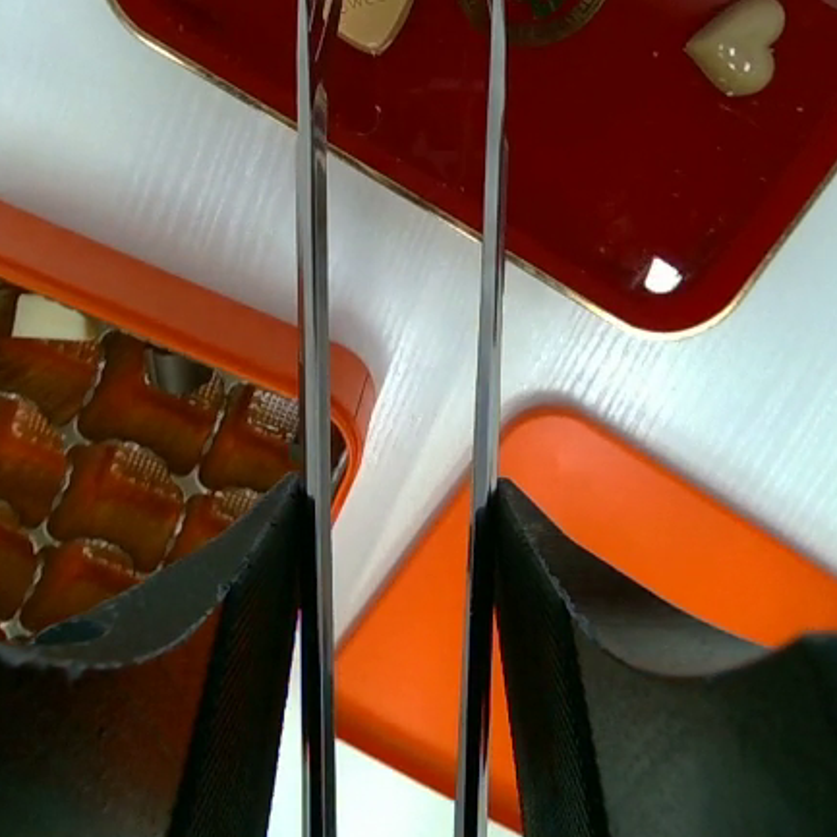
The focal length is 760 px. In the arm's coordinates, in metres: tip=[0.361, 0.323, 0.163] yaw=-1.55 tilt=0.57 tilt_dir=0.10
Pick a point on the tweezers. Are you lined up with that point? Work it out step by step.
Tweezers: at (316, 615)
Where the gripper would land: (421, 333)
Gap right in the picture ≈ -0.013 m
Gap up in the picture ≈ -0.016 m
Picture right, in the arm's axes = (cos(yaw), sin(yaw)) = (cos(-1.55), sin(-1.55)) = (0.021, -1.000)
Picture up, in the arm's axes = (-sin(yaw), cos(yaw)) = (1.000, 0.021)
Move = gap right × picture right + gap up × picture up = -0.013 × (0.021, -1.000) + (-0.016) × (1.000, 0.021) = (-0.016, 0.013) m
Goal = tip + move = (0.361, 0.323) + (-0.016, 0.013) = (0.345, 0.336) m
Distance to move = √((-0.016)² + 0.013²) = 0.021 m
Lined up (within 0.02 m)? 0.021 ≥ 0.02, so no
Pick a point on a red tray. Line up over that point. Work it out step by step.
Red tray: at (642, 167)
Where the gripper would land: (421, 333)
Gap right in the picture ≈ 0.075 m
Gap up in the picture ≈ 0.060 m
Picture right, in the arm's axes = (cos(yaw), sin(yaw)) = (cos(-1.55), sin(-1.55)) = (0.021, -1.000)
Picture up, in the arm's axes = (-sin(yaw), cos(yaw)) = (1.000, 0.021)
Move = gap right × picture right + gap up × picture up = 0.075 × (0.021, -1.000) + 0.060 × (1.000, 0.021) = (0.062, -0.074) m
Goal = tip + move = (0.361, 0.323) + (0.062, -0.074) = (0.423, 0.249) m
Distance to move = √(0.062² + (-0.074)²) = 0.097 m
Lined up to begin with (within 0.02 m)? 0.097 ≥ 0.02, so no
